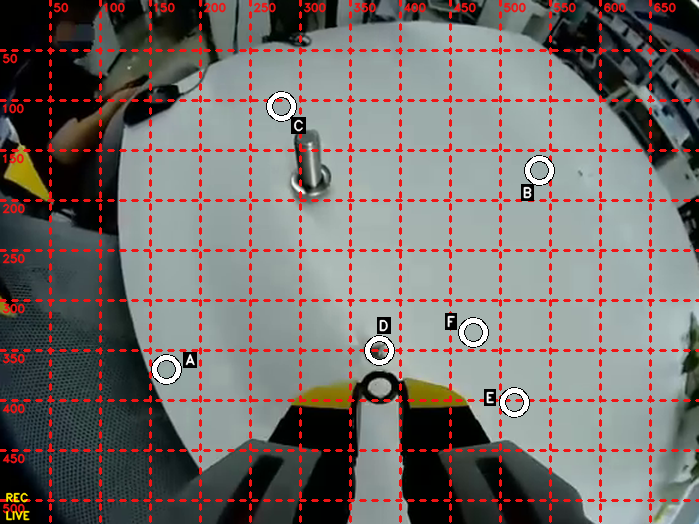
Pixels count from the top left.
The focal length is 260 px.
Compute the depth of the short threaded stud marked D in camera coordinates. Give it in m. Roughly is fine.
0.19 m

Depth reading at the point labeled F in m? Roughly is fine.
0.20 m

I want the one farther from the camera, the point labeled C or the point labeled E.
The point labeled C

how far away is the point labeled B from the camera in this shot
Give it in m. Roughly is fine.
0.26 m

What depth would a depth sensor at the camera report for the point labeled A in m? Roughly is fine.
0.18 m

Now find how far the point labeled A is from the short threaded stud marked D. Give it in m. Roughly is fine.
0.19 m

